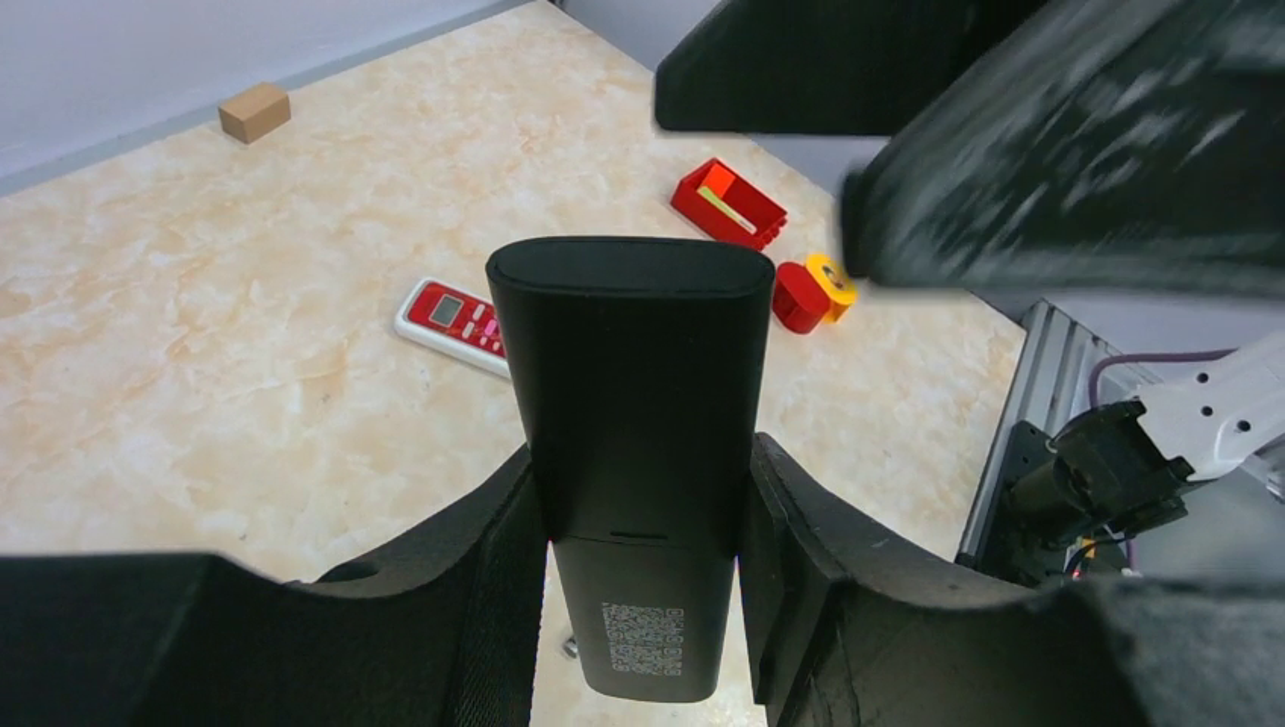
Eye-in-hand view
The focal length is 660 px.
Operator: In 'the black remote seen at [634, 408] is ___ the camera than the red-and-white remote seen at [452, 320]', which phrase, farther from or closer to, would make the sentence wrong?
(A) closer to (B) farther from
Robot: (B) farther from
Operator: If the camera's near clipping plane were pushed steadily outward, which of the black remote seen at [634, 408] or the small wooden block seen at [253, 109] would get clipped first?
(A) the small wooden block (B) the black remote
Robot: (B) the black remote
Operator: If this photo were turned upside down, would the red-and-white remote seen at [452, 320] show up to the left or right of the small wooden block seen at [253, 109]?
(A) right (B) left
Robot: (B) left
